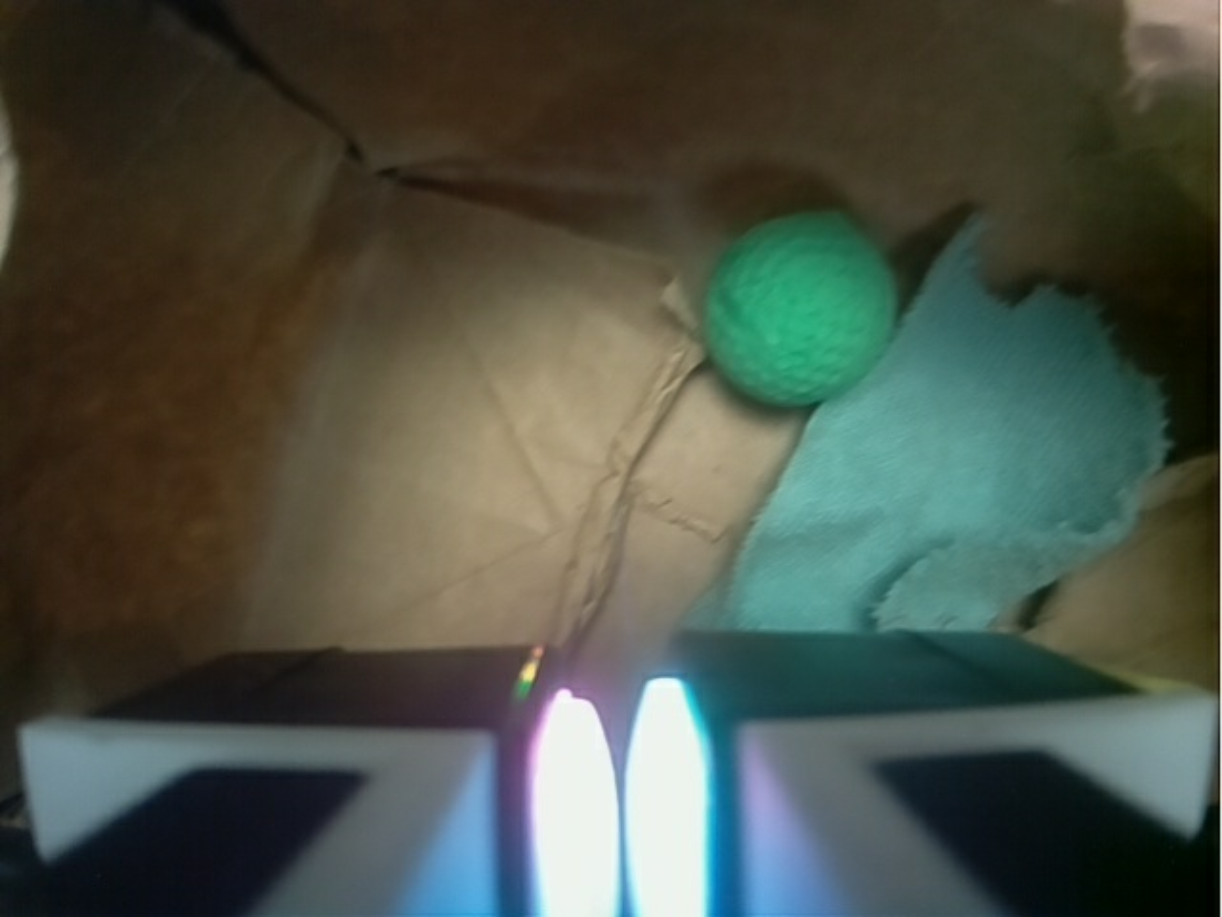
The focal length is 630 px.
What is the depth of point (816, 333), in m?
0.120
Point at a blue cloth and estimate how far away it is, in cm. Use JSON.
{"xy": [974, 488], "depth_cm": 14.0}
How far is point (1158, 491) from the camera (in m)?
0.131
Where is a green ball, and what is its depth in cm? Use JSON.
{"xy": [800, 308], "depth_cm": 12.0}
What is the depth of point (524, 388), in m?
0.168
